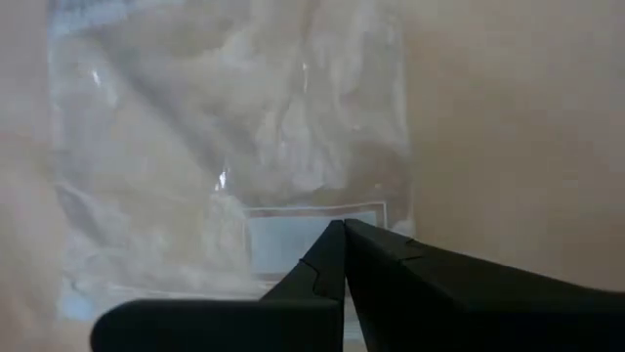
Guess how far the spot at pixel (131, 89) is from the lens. I'd estimate 0.108 m.
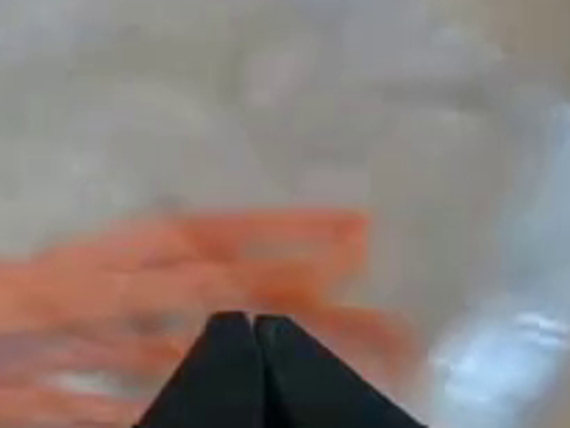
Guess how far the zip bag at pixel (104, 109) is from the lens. I'd estimate 0.158 m.
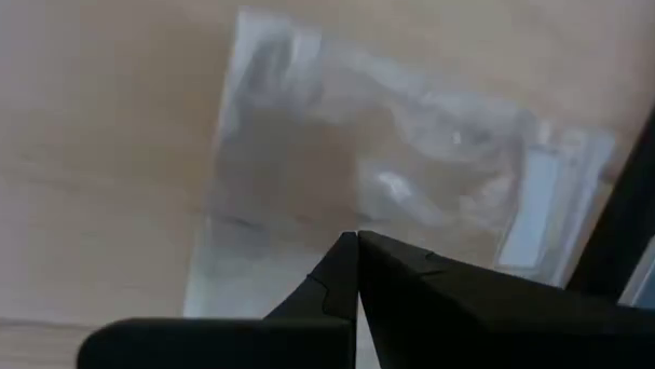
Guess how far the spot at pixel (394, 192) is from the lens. I'd estimate 0.117 m.
